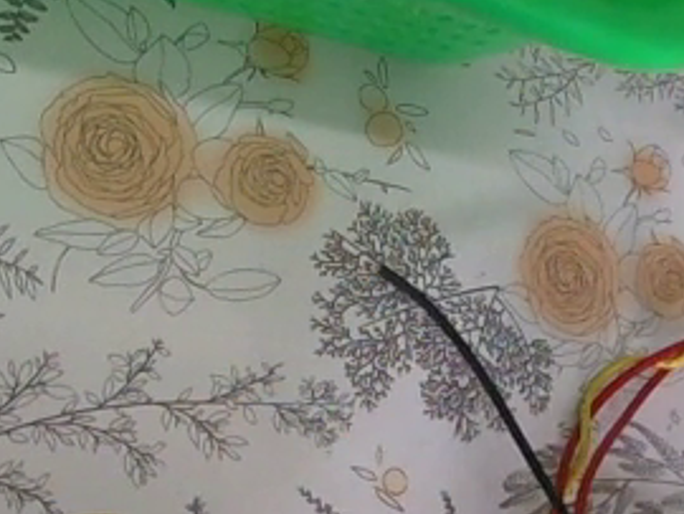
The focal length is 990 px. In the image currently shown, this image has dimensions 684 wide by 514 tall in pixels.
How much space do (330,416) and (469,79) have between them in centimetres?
11.8

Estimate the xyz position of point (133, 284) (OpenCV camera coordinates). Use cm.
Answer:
(-5.3, 0.7, 25.4)

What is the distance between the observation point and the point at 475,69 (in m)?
0.315

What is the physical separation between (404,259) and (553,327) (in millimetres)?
56

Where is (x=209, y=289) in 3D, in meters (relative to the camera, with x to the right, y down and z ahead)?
(-0.034, 0.008, 0.262)

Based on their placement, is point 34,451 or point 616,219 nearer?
point 34,451

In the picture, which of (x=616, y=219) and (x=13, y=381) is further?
(x=616, y=219)

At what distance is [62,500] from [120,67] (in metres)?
0.111

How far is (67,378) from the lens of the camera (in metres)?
0.243

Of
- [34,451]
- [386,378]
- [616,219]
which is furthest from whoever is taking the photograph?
[616,219]

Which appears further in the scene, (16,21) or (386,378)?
(386,378)

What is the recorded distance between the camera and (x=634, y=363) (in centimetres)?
31.6

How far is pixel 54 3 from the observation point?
10.25 inches

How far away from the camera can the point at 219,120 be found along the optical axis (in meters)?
0.274

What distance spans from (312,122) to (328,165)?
0.53 inches

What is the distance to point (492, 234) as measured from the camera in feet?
1.002

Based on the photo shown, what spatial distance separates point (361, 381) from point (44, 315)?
0.282 ft

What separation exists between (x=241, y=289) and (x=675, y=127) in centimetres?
17.8

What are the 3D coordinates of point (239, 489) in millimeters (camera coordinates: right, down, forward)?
(-25, 59, 255)

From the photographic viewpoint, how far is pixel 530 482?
0.961ft

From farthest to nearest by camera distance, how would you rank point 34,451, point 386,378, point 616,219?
point 616,219
point 386,378
point 34,451

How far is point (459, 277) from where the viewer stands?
0.297m

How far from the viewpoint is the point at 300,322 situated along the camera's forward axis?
272 mm
